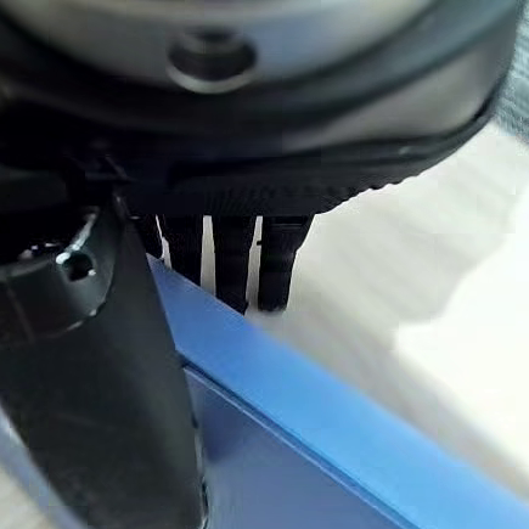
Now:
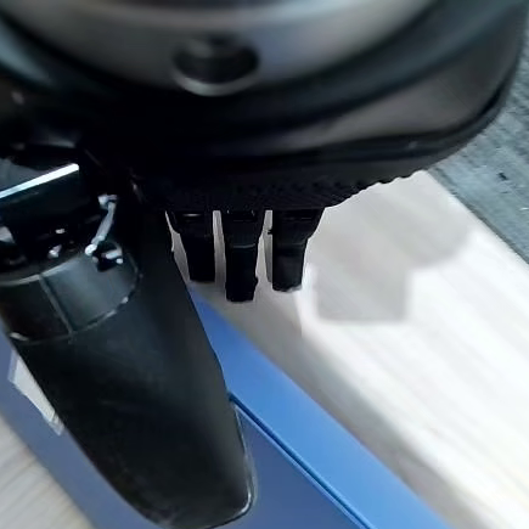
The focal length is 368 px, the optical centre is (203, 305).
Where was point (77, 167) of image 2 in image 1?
moved
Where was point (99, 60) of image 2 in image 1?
on the gripper
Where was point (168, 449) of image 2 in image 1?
on the gripper
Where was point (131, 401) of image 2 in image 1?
on the gripper
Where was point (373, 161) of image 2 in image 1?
on the gripper
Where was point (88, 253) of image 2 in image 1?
moved
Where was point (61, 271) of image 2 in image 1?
moved
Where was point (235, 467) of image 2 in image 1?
on the gripper
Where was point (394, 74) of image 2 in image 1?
on the gripper
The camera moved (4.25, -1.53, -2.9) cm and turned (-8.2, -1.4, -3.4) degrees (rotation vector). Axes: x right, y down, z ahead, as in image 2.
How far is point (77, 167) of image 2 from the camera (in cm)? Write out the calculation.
Same point in image 1: it moved, so can't triangulate
Depth by eye: about 5.2 cm
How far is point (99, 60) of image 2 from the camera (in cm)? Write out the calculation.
Same point in image 1: it moves with the camera, so can't triangulate
Depth by eye: about 4.1 cm
